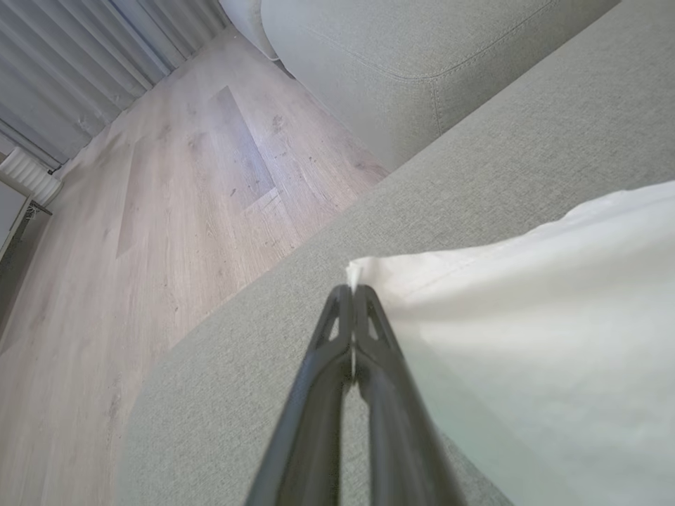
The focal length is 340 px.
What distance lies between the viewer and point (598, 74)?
232mm

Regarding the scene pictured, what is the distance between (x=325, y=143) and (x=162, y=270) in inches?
26.60

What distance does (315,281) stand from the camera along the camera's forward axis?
261mm

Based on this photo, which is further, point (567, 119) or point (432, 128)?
point (432, 128)

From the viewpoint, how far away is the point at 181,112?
6.855ft

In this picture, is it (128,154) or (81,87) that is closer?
(128,154)

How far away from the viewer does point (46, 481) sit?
84.9cm

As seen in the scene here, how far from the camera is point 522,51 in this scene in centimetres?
39.2

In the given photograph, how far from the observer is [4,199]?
201.9cm

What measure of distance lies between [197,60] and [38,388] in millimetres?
2502

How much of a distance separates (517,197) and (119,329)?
1211mm

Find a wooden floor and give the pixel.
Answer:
(169, 183)

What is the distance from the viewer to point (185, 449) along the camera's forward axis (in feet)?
0.770

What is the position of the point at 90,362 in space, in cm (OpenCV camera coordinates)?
(-76.8, 34.0, 105.9)

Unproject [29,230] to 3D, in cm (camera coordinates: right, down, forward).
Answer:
(-214.4, -16.0, 239.7)

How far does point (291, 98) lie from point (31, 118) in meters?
2.721

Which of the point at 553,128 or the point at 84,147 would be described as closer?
the point at 553,128

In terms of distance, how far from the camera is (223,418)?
230 mm
